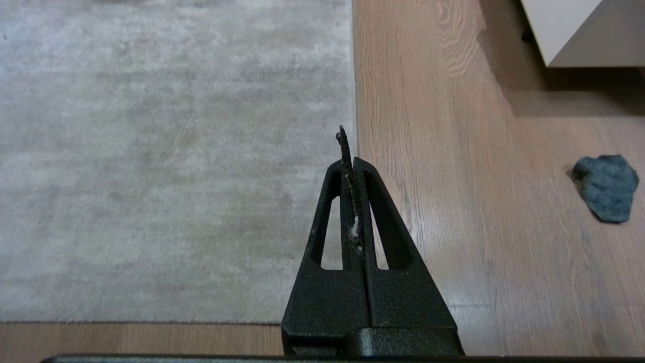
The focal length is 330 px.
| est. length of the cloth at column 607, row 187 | 16 cm |
